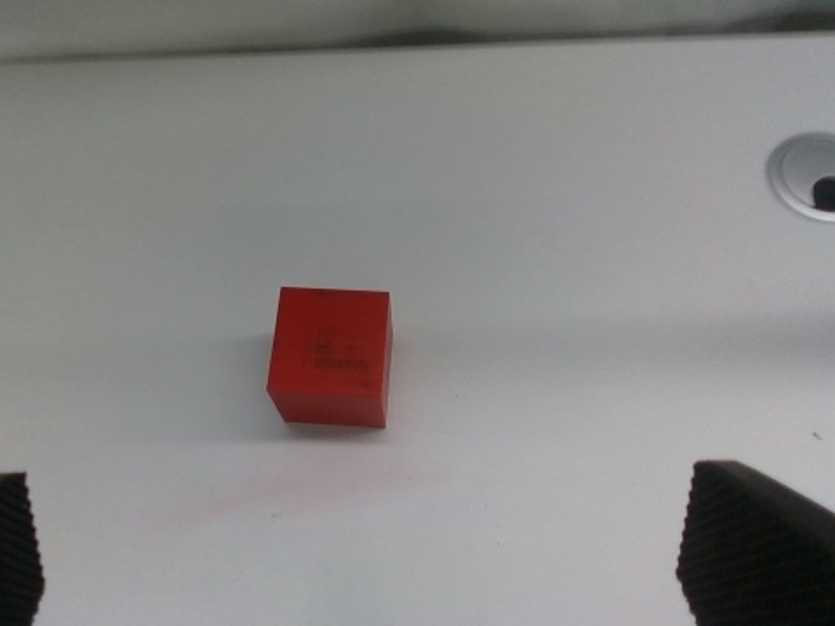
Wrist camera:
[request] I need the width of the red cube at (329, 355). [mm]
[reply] The red cube at (329, 355): about 52 millimetres.
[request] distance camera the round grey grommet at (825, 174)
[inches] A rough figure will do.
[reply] Its depth is about 17 inches.
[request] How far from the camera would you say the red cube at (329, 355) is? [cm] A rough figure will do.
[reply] Looks like 35 centimetres.
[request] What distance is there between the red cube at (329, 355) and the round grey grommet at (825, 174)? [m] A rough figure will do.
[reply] Roughly 0.29 metres.
